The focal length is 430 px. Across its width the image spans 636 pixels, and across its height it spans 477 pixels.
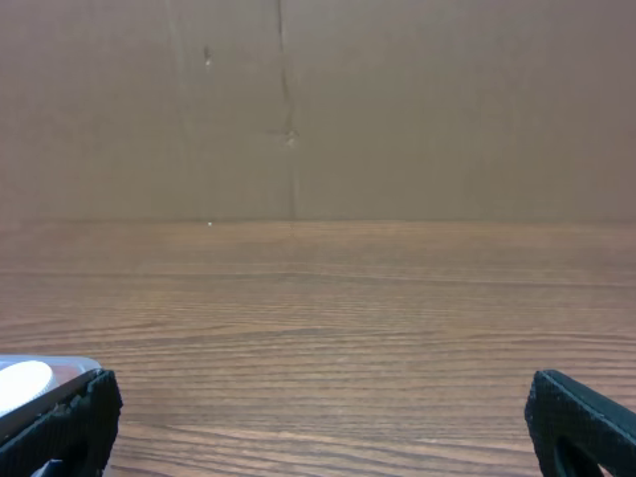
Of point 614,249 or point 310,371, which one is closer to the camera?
point 310,371

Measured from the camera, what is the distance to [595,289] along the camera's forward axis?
450 millimetres

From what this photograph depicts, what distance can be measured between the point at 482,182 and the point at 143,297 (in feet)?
1.516

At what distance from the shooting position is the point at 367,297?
458 millimetres

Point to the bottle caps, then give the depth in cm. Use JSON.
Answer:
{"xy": [15, 390], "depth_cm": 19.9}

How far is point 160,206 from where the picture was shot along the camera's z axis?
2.175ft

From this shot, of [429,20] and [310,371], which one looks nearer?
[310,371]

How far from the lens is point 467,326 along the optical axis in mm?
406

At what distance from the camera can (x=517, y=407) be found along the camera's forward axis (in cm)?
31.9

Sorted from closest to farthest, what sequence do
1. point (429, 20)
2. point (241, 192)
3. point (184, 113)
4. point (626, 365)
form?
point (626, 365)
point (429, 20)
point (184, 113)
point (241, 192)

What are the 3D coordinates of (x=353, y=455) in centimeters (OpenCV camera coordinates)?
(2.4, 14.6, 29.0)

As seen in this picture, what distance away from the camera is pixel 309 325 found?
1.375ft

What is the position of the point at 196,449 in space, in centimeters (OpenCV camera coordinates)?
(-8.4, 14.7, 29.8)

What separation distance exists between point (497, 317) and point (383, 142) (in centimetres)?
28.0

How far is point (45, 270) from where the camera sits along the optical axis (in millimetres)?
541

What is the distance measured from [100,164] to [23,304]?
9.79 inches

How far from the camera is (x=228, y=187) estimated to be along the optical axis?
638 millimetres

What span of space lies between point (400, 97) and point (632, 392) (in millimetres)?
403
